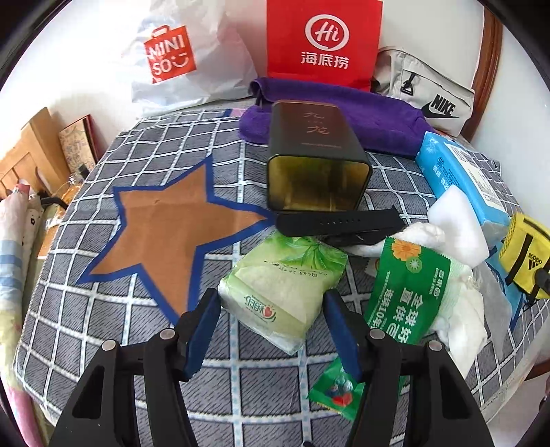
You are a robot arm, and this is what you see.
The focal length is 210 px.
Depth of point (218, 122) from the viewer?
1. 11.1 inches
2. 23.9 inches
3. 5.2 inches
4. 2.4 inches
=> 1.
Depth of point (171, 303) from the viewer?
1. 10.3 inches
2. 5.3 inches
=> 2.
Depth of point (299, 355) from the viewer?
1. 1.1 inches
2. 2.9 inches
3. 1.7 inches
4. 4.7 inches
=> 4.
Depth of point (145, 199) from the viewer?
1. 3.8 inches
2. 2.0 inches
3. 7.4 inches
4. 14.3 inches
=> 3.
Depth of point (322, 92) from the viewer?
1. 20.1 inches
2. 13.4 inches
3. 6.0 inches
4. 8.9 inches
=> 2.
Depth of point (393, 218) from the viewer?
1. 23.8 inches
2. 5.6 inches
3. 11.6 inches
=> 2.
